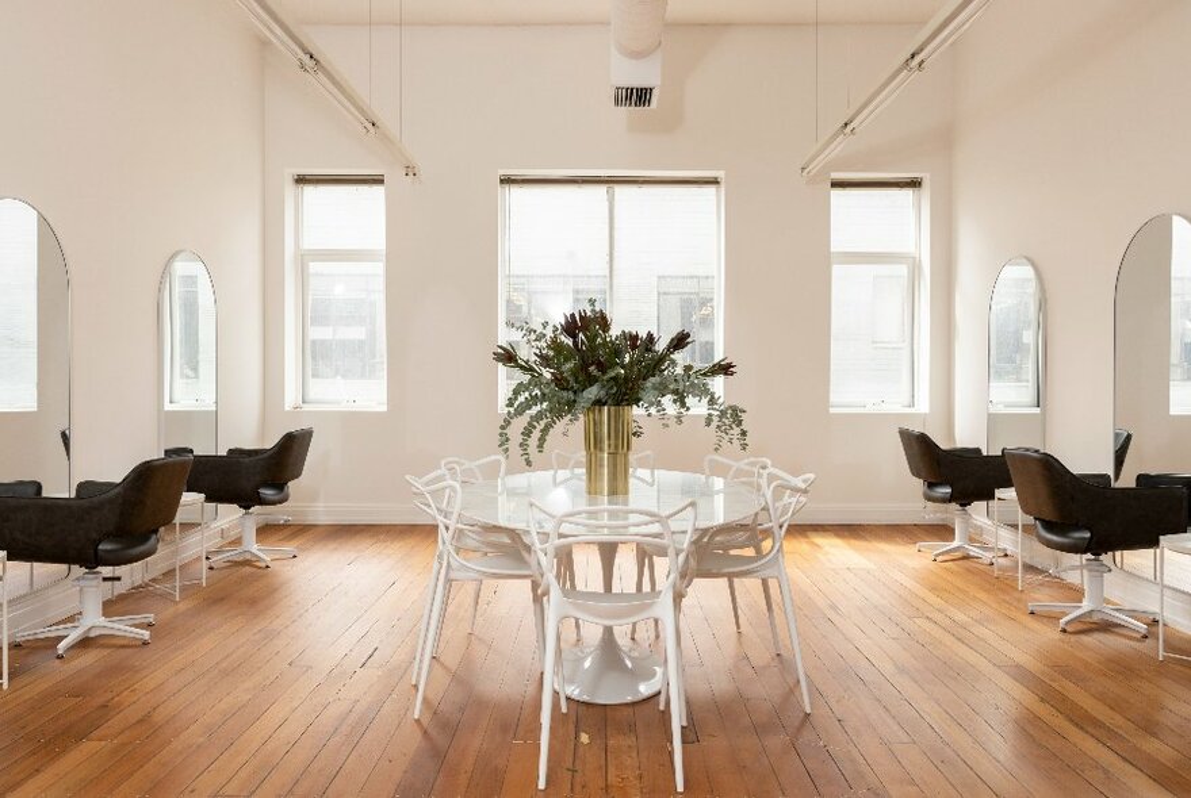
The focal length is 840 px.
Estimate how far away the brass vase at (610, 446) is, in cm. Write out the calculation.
Edge pixels: (607, 406), (607, 498)
True size: about 39.9 cm
Size in pixels = 498 - 406 = 92 px
Depth = focal length * true size / size in pixels = 840 * 39.9 / 92 = 364.3 cm
